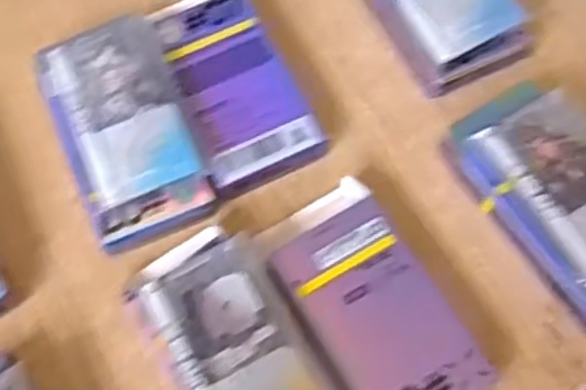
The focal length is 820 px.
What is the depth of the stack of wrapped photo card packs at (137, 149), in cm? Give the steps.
Endpoints: (87, 30), (164, 233)
Real span: about 11.5 cm
Span in the image = sqrt((164 - 87)^2 + (233 - 30)^2) = 217 px
Distance from the camera = focal length * real span / span in the image = 820 * 11.5 / 217 = 43.5 cm
